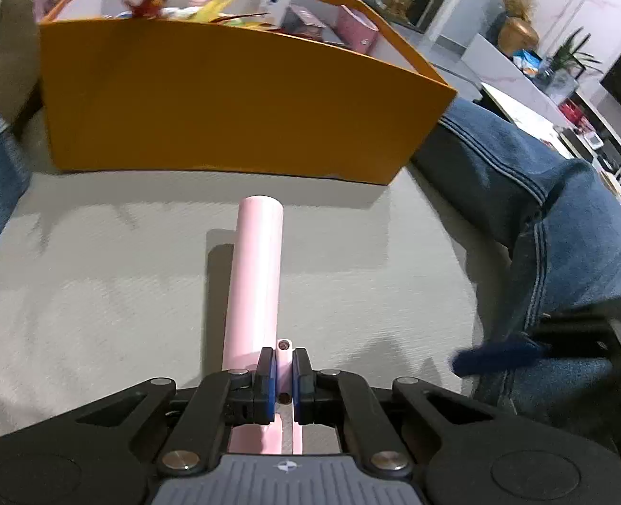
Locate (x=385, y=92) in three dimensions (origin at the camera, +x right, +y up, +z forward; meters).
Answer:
(0.055, 0.114, 0.231)

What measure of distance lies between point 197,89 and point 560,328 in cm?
25.3

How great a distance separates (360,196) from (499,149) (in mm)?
149

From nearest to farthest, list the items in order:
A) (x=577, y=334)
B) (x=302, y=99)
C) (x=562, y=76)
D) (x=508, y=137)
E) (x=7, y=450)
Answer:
(x=7, y=450) < (x=577, y=334) < (x=302, y=99) < (x=508, y=137) < (x=562, y=76)

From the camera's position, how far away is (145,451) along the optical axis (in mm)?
59

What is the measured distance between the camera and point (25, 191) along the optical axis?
0.192m

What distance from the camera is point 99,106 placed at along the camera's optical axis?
6.94 inches

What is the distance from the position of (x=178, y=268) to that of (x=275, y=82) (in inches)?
5.18

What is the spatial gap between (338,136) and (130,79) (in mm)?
153

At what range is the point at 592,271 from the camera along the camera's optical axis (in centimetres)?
21.8

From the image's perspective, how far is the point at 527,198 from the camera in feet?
0.905

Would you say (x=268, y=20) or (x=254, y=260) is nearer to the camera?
(x=254, y=260)

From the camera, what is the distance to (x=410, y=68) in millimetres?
288

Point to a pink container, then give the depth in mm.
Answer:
(355, 29), 322 mm

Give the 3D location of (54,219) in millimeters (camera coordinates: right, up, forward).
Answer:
(-170, 25, 192)

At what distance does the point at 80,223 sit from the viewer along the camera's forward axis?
0.198 meters

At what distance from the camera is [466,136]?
31.4 cm

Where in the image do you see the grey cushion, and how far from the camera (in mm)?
(95, 287), 181 mm

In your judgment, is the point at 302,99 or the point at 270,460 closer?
the point at 270,460

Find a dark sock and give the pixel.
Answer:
(7, 62)

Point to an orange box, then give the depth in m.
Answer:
[227, 109], 0.213 m
